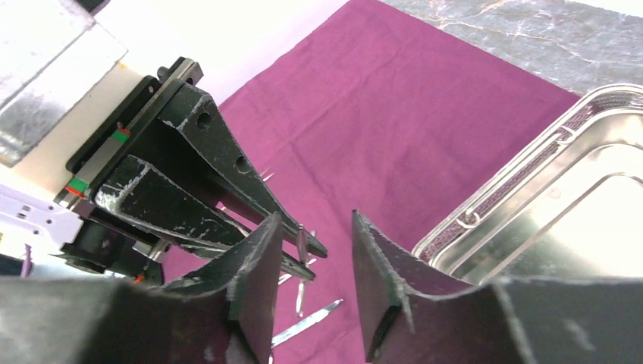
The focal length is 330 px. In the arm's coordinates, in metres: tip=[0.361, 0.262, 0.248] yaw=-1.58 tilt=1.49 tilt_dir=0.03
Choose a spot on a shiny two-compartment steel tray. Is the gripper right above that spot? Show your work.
Shiny two-compartment steel tray: at (547, 223)
Where the gripper would land: (423, 319)
Gap right in the image ~ 0.131 m
Gap up in the image ~ 0.071 m
Image right, in the arm's axes = (cos(yaw), sin(yaw)) = (cos(-1.58), sin(-1.58)) = (-0.009, -1.000)
Image up, in the arm's axes = (-sin(yaw), cos(yaw)) = (1.000, -0.009)
Move = gap right * image right + gap up * image up = 0.131 * (-0.009, -1.000) + 0.071 * (1.000, -0.009) = (0.070, -0.132) m
New position = tip + move = (0.361, 0.262) + (0.070, -0.132) = (0.431, 0.130) m
Distance to move = sqrt(0.070**2 + (-0.132)**2) = 0.149 m
Lined up (within 0.02 m)? 0.149 >= 0.02, so no
